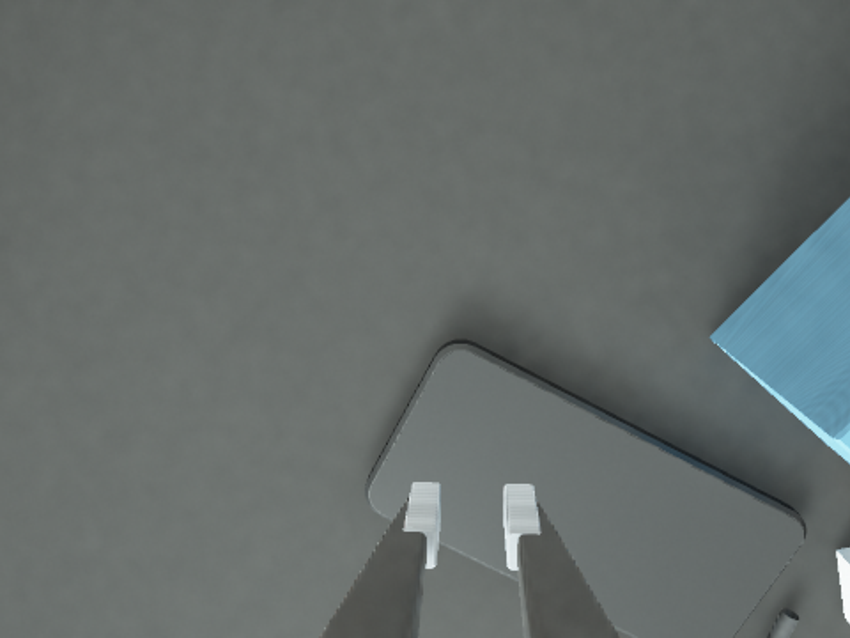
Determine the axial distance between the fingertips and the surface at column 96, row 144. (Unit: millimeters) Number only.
78
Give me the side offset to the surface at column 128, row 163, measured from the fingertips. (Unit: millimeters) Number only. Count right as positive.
-109
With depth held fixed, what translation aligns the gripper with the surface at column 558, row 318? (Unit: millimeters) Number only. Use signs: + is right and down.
28, -23
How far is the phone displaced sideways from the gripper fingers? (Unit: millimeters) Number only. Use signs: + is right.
42
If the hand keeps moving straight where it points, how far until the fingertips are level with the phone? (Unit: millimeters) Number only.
74
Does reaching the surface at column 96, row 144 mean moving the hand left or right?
left
